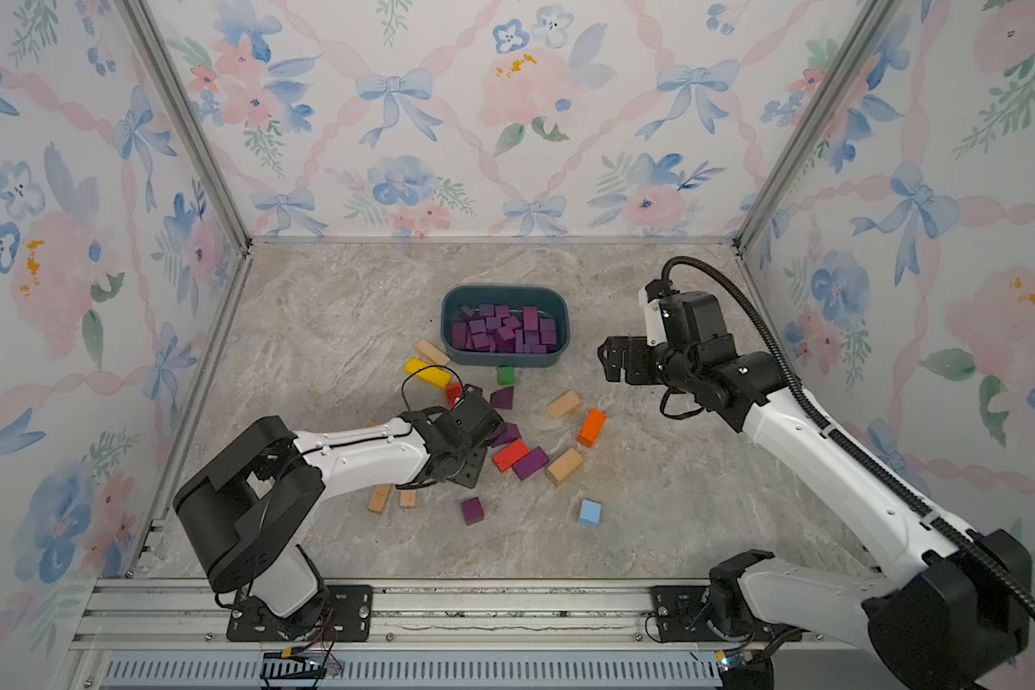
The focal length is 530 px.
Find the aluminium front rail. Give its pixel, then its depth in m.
(428, 634), 0.745 m
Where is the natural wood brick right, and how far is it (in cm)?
(570, 402), 96.5 cm
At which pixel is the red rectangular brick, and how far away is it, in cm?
(504, 459), 89.7 cm
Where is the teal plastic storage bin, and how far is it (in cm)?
(504, 326), 104.1 cm
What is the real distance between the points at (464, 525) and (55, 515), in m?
0.567
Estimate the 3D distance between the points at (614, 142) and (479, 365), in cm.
52.7
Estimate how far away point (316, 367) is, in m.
1.022
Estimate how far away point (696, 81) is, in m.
0.970
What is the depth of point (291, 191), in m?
1.164
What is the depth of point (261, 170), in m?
1.116
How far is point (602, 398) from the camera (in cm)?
98.3
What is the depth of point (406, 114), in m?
1.022
